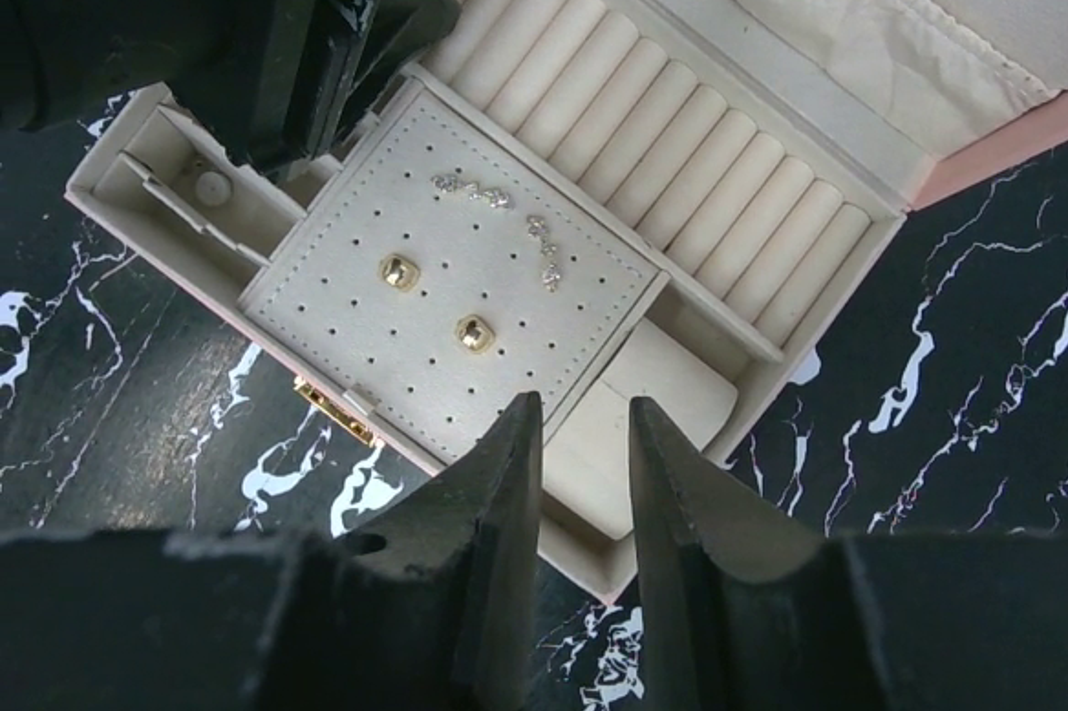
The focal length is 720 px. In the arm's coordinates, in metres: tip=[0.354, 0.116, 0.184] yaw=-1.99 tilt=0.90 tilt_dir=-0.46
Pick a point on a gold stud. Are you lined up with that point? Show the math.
Gold stud: pixel (395, 271)
Going straight down, the gripper lands at: (572, 382)
Offset right in the image ≈ -0.058 m
Offset up in the image ≈ 0.038 m
Image right, in the arm's axes = (cos(yaw), sin(yaw)) = (cos(-1.99), sin(-1.99)) = (-0.407, -0.913)
Image up, in the arm's axes = (-sin(yaw), cos(yaw)) = (0.913, -0.407)
Move = offset right × image right + offset up × image up = -0.058 × (-0.407, -0.913) + 0.038 × (0.913, -0.407) = (0.058, 0.037) m
Target = tip + move = (0.354, 0.116) + (0.058, 0.037) = (0.412, 0.153) m
Distance to move = √(0.058² + 0.037²) = 0.069 m
Lined up (within 0.02 m)? 0.069 ≥ 0.02, so no
